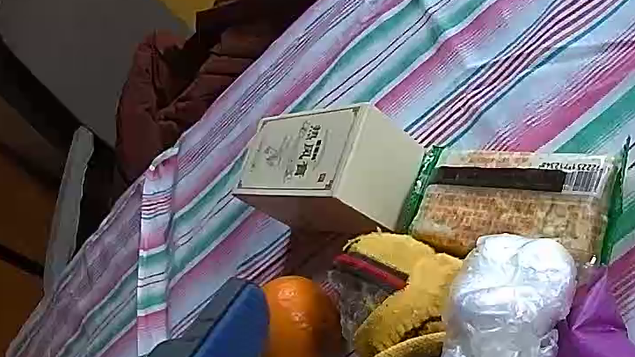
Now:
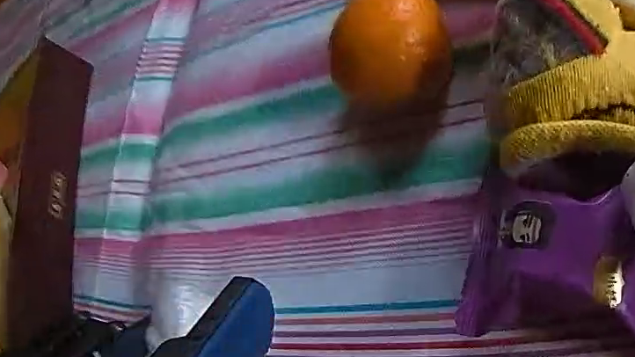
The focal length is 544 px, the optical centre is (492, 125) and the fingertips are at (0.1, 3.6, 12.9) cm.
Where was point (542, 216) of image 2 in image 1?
out of view
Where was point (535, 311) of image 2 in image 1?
out of view
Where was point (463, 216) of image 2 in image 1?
out of view
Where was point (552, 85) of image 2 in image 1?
[377, 324]
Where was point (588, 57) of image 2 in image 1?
[395, 293]
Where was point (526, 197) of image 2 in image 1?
out of view
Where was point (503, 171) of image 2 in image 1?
out of view
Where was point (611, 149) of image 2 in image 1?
[432, 354]
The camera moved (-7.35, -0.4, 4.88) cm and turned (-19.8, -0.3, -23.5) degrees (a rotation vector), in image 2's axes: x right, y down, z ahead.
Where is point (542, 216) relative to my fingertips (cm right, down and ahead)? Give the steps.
Same point in image 1: out of view, so can't triangulate
Estimated depth ≈ 15.4 cm
Right of the camera = (x - centre x) * depth / focal length = (542 - 492) * 15.4 / 544 = 1.4 cm
Down from the camera = (y - centre y) * depth / focal length = (216 - 125) * 15.4 / 544 = 2.6 cm
Offset = (right, down, depth) - fingertips = (1.4, 2.6, 15.4) - (0.1, 3.6, 12.9) = (1.3, -1.0, 2.5) cm
Between the fingers? no
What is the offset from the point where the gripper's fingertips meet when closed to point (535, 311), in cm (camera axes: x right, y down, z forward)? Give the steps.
Same point in image 1: out of view, so can't triangulate
Estimated depth ≈ 15.7 cm
Right of the camera ≈ 1.3 cm
Down from the camera ≈ 5.6 cm
Offset = (right, down, depth) - fingertips = (1.3, 5.6, 15.7) - (0.1, 3.6, 12.9) = (1.2, 2.0, 2.8) cm
Between the fingers? no
